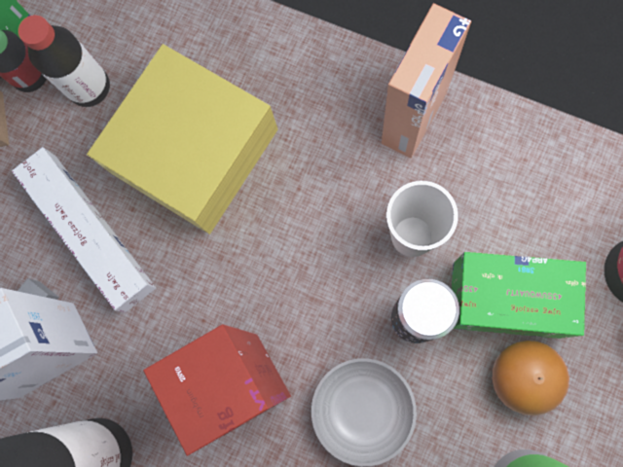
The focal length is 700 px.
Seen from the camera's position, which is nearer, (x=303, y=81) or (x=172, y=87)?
(x=172, y=87)

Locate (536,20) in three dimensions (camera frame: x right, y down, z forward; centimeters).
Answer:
(52.7, -49.8, 162.8)

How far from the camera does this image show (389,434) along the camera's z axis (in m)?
0.711

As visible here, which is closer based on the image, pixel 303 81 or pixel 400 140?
pixel 400 140

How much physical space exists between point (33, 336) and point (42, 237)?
0.630 ft

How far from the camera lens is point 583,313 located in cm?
65.0

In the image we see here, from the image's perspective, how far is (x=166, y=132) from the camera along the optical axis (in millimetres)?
714

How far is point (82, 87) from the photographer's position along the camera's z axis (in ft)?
2.483

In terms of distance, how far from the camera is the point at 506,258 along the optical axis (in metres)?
0.664

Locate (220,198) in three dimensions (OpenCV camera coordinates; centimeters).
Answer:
(-9.6, -3.6, 73.2)

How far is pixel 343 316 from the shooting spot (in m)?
0.744

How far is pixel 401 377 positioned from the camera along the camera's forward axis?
2.297 ft

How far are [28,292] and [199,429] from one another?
310mm

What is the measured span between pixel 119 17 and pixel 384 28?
94.4cm

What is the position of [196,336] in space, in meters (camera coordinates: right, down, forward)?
(-0.124, 0.111, 0.750)

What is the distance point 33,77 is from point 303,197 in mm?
337

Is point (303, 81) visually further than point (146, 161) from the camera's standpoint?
Yes

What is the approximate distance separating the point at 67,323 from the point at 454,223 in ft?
1.318

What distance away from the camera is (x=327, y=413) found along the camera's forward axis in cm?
71.8

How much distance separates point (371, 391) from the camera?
724mm

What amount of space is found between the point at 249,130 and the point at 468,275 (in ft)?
0.857
